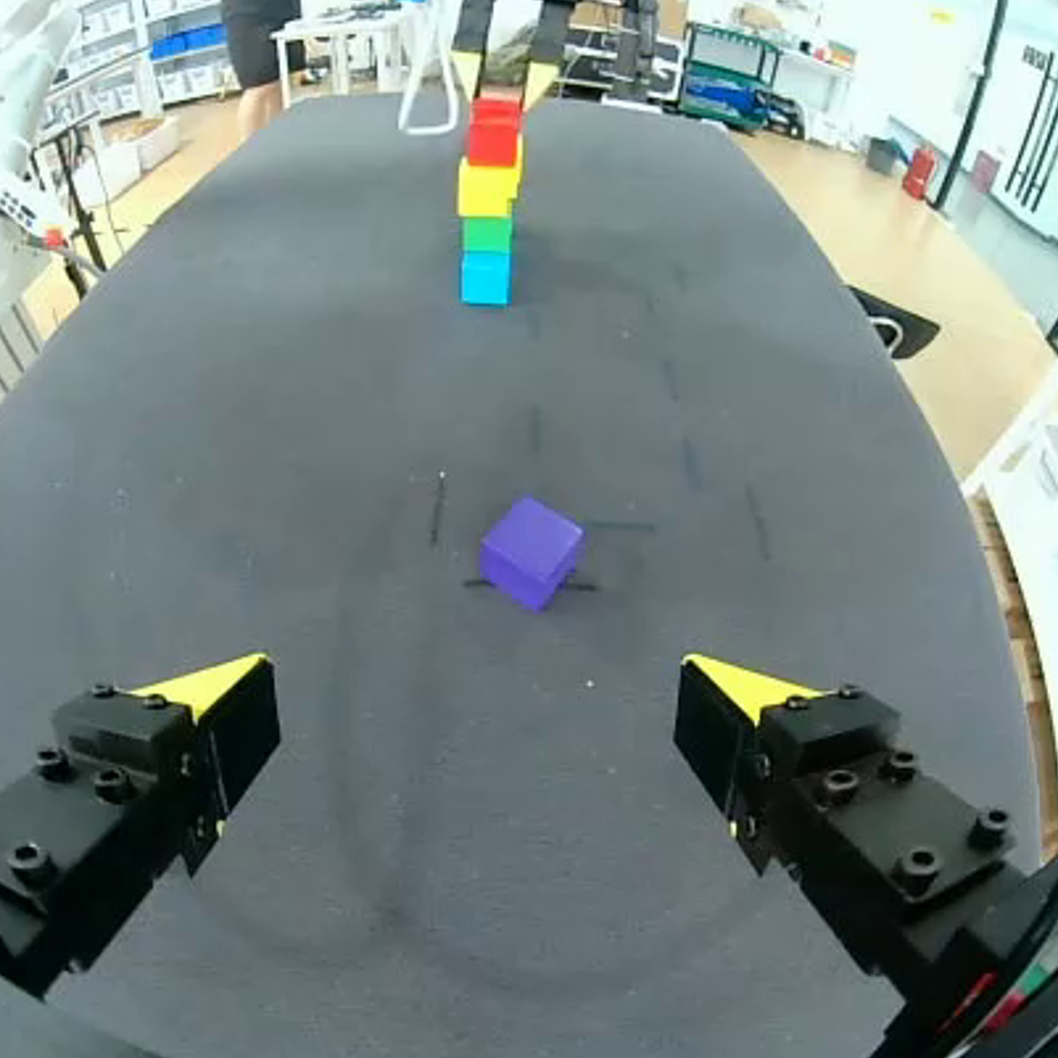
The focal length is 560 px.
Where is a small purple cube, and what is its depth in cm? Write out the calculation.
Position in the image: (529, 552)
Endpoints: (504, 589), (555, 515)
Size in pixels = √((555 - 504)² + (589 - 515)²) = 90 px
Real size ≈ 3.6 cm
Distance = focal length · real size / size in pixels = 560 · 3.6 / 90 = 22.4 cm
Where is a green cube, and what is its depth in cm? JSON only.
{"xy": [489, 236], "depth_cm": 32.9}
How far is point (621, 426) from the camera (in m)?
0.296
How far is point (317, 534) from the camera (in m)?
0.248
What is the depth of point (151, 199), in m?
2.248
